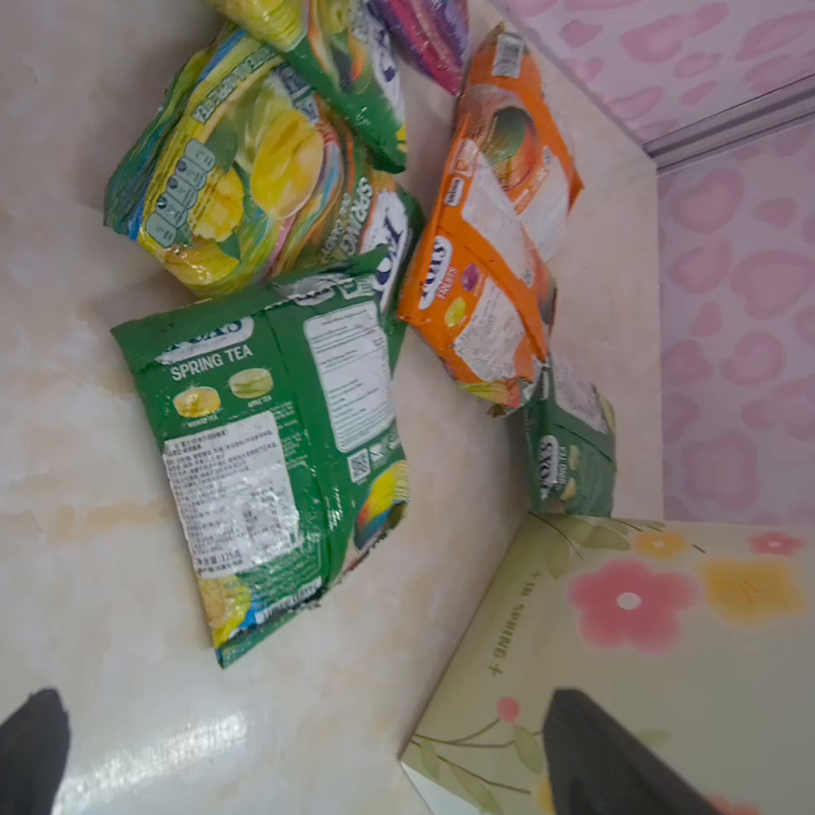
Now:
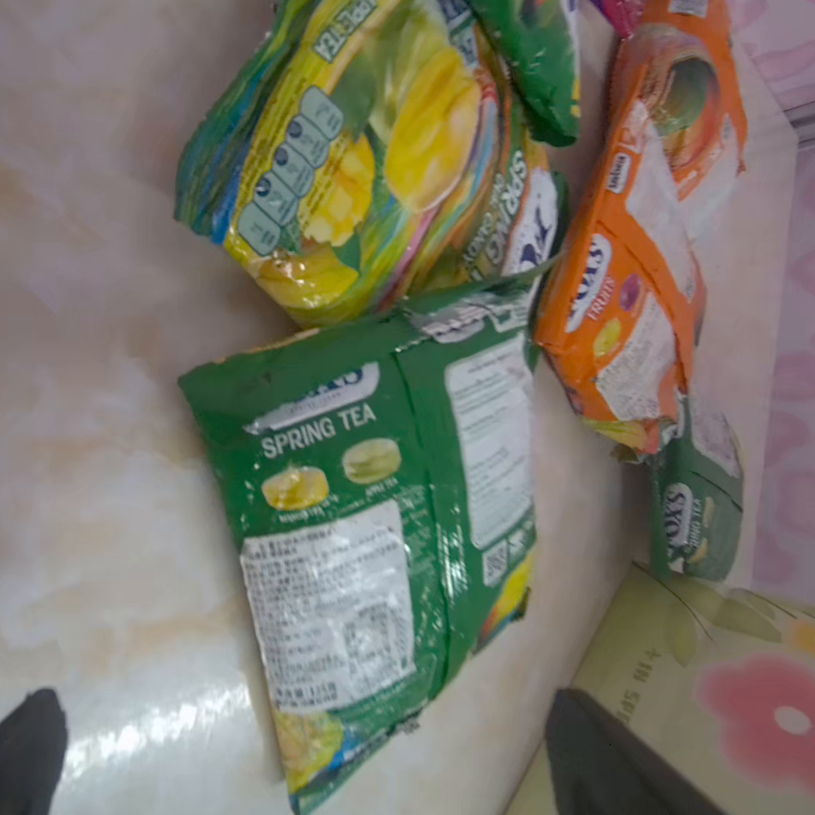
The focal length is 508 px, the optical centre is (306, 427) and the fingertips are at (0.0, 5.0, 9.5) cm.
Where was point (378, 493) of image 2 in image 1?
[257, 405]
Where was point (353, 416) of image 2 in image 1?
[236, 353]
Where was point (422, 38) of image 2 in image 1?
[271, 105]
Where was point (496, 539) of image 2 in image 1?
[357, 447]
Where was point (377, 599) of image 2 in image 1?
[265, 485]
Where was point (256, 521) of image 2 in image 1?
[172, 429]
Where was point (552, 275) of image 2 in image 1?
[407, 267]
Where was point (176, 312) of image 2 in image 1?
[114, 293]
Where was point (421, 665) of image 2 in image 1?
[307, 542]
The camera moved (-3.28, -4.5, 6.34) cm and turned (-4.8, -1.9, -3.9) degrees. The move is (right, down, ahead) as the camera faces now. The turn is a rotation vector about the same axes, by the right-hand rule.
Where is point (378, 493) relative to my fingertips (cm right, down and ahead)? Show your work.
Same point in image 1: (257, 405)
Lens distortion: small
Without the rotation = (257, 405) rotated by (4.8, 1.9, 3.9) degrees = (277, 360)
Disparity in y = 360 - 493 = -133 px
Pixels from centre = 360 - 427 = -67 px
Depth = (focal length * move down - pixels from centre * move ahead) / disparity = (508 * (-4.5) - (-67) * 6.34) / (-133) = (-2286 - (-424.78)) / (-133) = -1861.22 / (-133) = 14.0 cm
Right of the camera = (x - centre x) * depth / focal length = (378 - 306) * 14.0 / 508 = 2.0 cm
Down from the camera = (y - centre y) * depth / focal length = (493 - 427) * 14.0 / 508 = 1.8 cm
Offset = (right, down, depth) - fingertips = (2.0, 1.8, 14.0) - (0.0, 5.0, 9.5) = (2.0, -3.2, 4.5) cm
Is that point where the fingertips would close? no
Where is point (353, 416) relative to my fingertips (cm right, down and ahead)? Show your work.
Same point in image 1: (236, 353)
Lens distortion: small
Without the rotation = (236, 353) rotated by (4.8, 1.9, 3.9) degrees = (259, 305)
Disparity in y = 305 - 416 = -111 px
Pixels from centre = 305 - 427 = -122 px
Depth = (focal length * move down - pixels from centre * move ahead) / disparity = (508 * (-4.5) - (-122) * 6.34) / (-111) = (-2286 - (-773.48)) / (-111) = -1512.52 / (-111) = 13.6 cm
Right of the camera = (x - centre x) * depth / focal length = (353 - 306) * 13.6 / 508 = 1.3 cm
Down from the camera = (y - centre y) * depth / focal length = (416 - 427) * 13.6 / 508 = -0.3 cm
Offset = (right, down, depth) - fingertips = (1.3, -0.3, 13.6) - (0.0, 5.0, 9.5) = (1.3, -5.3, 4.1) cm
Is that point where the fingertips would close? no
